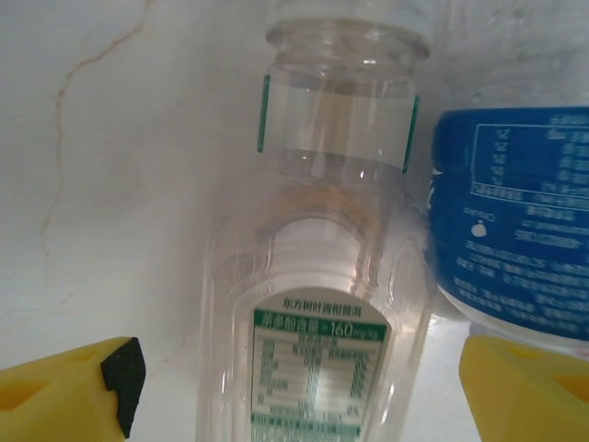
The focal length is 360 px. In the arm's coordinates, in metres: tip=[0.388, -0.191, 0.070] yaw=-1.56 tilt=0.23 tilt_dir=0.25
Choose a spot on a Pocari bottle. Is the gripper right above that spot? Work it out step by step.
Pocari bottle: at (515, 230)
Spot straight below the gripper: (301, 355)
Gap right in the picture ≈ 0.045 m
Gap up in the picture ≈ 0.036 m
Picture right, in the arm's axes = (cos(yaw), sin(yaw)) = (cos(-1.56), sin(-1.56)) = (0.011, -1.000)
Picture up, in the arm's axes = (-sin(yaw), cos(yaw)) = (1.000, 0.011)
Move = gap right * picture right + gap up * picture up = 0.045 * (0.011, -1.000) + 0.036 * (1.000, 0.011) = (0.036, -0.045) m
New position = tip + move = (0.388, -0.191) + (0.036, -0.045) = (0.424, -0.236) m
Distance to move = sqrt(0.036^2 + (-0.045)^2) = 0.058 m
Lined up (within 0.02 m)? 0.058 >= 0.02, so no
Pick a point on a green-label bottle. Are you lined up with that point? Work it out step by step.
Green-label bottle: at (317, 304)
Spot straight below the gripper: (301, 355)
Gap right in the picture ≈ 0.004 m
Gap up in the picture ≈ 0.020 m
Picture right, in the arm's axes = (cos(yaw), sin(yaw)) = (cos(-1.56), sin(-1.56)) = (0.011, -1.000)
Picture up, in the arm's axes = (-sin(yaw), cos(yaw)) = (1.000, 0.011)
Move = gap right * picture right + gap up * picture up = 0.004 * (0.011, -1.000) + 0.020 * (1.000, 0.011) = (0.020, -0.004) m
New position = tip + move = (0.388, -0.191) + (0.020, -0.004) = (0.408, -0.195) m
Distance to move = sqrt(0.020^2 + (-0.004)^2) = 0.02040 m
Lined up (within 0.02 m)? 0.02040 >= 0.02, so no
